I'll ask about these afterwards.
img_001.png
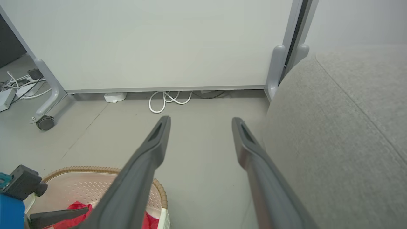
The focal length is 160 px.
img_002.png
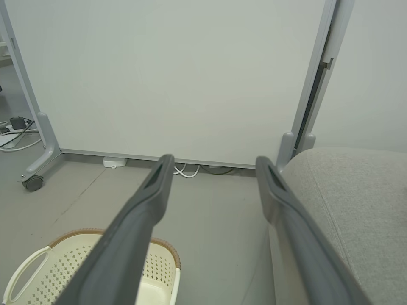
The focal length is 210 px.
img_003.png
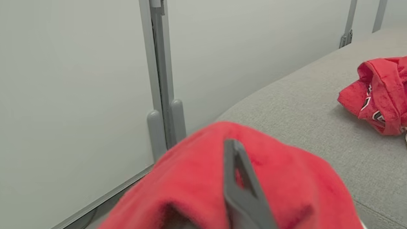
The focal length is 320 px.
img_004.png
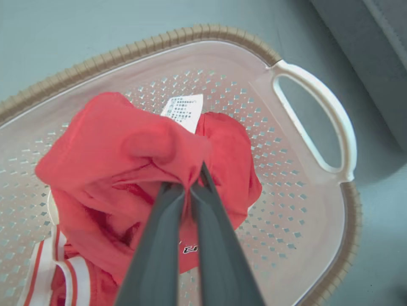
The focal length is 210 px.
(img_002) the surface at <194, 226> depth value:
27 in
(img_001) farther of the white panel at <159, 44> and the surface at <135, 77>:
the surface at <135, 77>
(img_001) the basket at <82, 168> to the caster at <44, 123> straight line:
20 in
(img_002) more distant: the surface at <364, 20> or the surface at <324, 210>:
the surface at <364, 20>
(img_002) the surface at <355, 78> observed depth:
24 in
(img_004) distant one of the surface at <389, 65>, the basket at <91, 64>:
the surface at <389, 65>
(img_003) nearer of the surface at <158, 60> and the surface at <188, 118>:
the surface at <158, 60>
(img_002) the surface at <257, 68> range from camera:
25 in
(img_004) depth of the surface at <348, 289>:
13 in
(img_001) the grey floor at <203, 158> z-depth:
20 in
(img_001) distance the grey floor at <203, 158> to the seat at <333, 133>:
15 in
